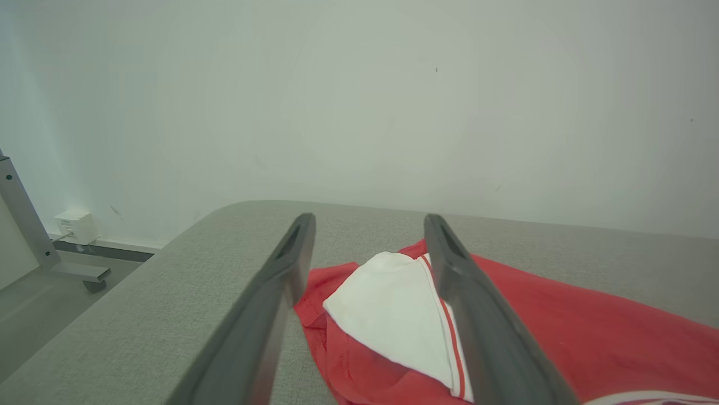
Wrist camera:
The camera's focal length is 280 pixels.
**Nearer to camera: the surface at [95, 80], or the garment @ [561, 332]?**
garment @ [561, 332]

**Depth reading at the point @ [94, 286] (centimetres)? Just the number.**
69.8

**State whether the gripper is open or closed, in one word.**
Open

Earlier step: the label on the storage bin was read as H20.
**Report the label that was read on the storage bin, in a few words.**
The label was H20.

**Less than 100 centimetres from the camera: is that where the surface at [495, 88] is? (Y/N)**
Y

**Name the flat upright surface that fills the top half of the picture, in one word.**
Wall

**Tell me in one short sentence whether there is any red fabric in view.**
Yes, there is red fabric in view.

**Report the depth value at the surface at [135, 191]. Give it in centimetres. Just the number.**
74.1

